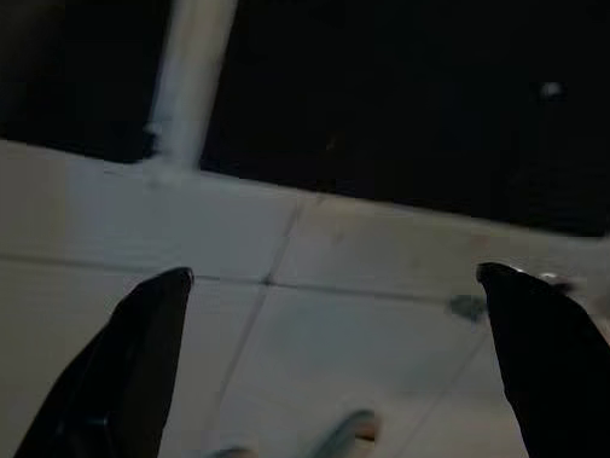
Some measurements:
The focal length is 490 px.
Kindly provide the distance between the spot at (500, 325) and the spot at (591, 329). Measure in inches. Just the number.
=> 0.8
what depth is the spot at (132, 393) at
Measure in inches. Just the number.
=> 2.9
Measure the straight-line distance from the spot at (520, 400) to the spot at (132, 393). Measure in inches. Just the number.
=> 2.8
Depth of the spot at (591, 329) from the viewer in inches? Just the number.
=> 3.4
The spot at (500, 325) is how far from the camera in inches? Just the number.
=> 4.1
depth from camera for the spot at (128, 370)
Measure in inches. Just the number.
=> 3.0
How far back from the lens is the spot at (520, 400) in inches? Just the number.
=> 3.7
